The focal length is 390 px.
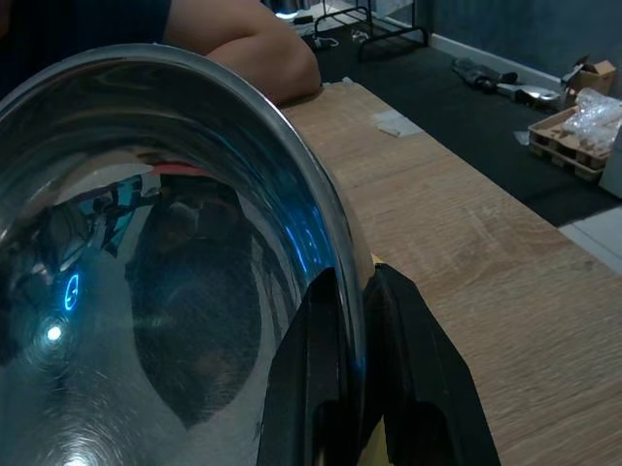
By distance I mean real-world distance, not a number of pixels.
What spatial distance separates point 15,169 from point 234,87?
4.05 inches

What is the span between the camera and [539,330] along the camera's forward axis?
181mm

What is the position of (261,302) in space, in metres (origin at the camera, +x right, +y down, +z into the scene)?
(-0.015, 0.023, 0.120)

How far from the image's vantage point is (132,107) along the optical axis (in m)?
0.128

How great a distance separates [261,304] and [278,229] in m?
0.024

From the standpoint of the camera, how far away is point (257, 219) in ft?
0.407

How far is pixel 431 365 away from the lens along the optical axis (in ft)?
0.220

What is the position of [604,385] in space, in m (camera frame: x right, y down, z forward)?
(0.118, 0.063, 0.157)

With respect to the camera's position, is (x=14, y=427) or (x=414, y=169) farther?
(x=414, y=169)

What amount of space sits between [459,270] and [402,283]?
0.487 feet

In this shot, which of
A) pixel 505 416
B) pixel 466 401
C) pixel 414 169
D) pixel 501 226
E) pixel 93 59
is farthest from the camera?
pixel 414 169

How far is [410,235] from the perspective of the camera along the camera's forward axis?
24.6cm

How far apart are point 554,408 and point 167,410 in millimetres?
146

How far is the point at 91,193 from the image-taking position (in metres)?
0.150

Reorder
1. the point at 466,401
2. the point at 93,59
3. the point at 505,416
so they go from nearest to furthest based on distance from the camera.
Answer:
1. the point at 466,401
2. the point at 93,59
3. the point at 505,416

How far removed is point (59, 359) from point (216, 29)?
1.270ft

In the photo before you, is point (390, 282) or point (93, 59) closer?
point (390, 282)

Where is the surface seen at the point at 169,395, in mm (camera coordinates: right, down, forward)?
(-46, 54, 126)

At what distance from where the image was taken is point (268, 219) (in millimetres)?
121

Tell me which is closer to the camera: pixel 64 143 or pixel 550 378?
pixel 64 143

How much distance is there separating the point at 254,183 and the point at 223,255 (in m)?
0.027

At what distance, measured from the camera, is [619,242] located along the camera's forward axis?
114.4 cm

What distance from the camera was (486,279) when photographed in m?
0.209
